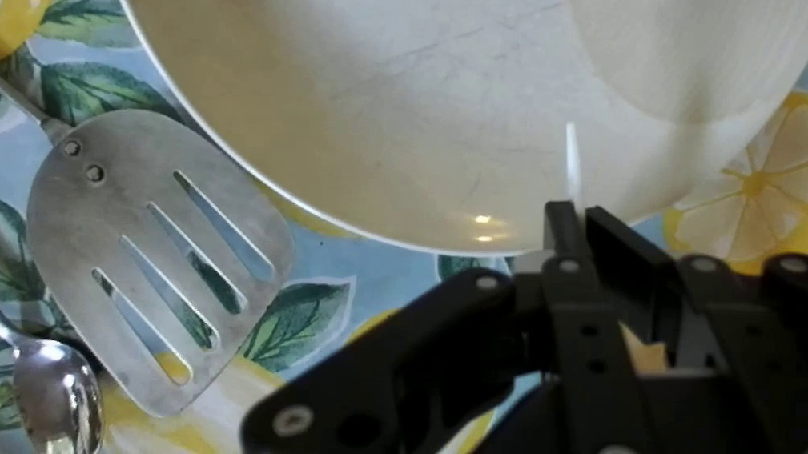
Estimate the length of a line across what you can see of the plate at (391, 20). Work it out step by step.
Real span ≈ 19.6 cm
Edges: (158, 65), (804, 65)
Span in pixels = 804 − 158 = 646 px
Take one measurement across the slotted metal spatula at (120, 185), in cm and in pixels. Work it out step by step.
Real span ≈ 6.3 cm
Edges: (34, 260), (188, 128)
Span in pixels = √((188 − 34)² + (260 − 128)²) = 203 px
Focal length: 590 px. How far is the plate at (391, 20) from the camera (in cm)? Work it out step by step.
Depth = focal length × real span / span in pixels = 590 × 19.6 / 646 = 17.9 cm
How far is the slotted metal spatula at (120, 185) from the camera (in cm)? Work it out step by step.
Depth = focal length × real span / span in pixels = 590 × 6.3 / 203 = 18.3 cm
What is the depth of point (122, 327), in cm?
18.4
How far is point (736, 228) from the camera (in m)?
0.234
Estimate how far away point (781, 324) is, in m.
0.100
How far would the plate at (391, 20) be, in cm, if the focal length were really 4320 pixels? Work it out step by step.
Depth = focal length × real span / span in pixels = 4320 × 19.6 / 646 = 131.1 cm
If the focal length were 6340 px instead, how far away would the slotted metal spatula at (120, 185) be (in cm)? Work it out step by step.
Depth = focal length × real span / span in pixels = 6340 × 6.3 / 203 = 196.8 cm
